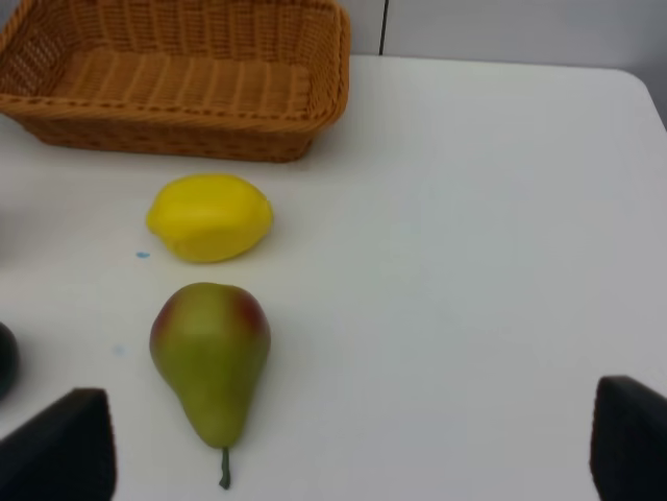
How far is the surface at (385, 236) from me, looking through this camera? (Unit: inches)
19.9
From where this photo was taken, how far away is the surface at (60, 205)? (Unit: inches)
19.9
As seen in the photo, which lies farther from the camera: the surface at (164, 252) or the surface at (128, 467)?
surface at (164, 252)
Can you tell how far the surface at (588, 109) is from the camera? (Unit: inches)
24.8
